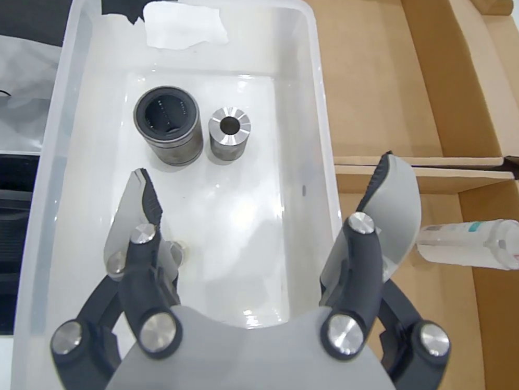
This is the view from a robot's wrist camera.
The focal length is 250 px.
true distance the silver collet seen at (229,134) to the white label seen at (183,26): 10.9 cm.
